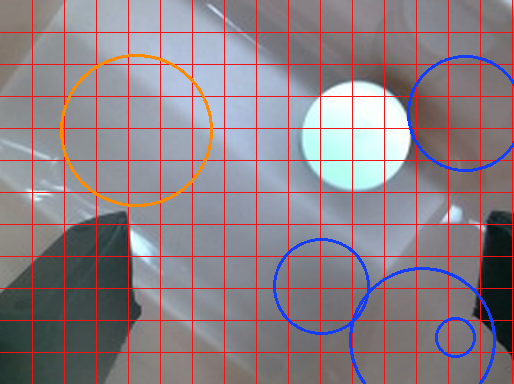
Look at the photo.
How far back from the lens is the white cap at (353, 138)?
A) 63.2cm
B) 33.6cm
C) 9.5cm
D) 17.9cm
D
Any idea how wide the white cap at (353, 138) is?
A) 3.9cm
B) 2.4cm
A
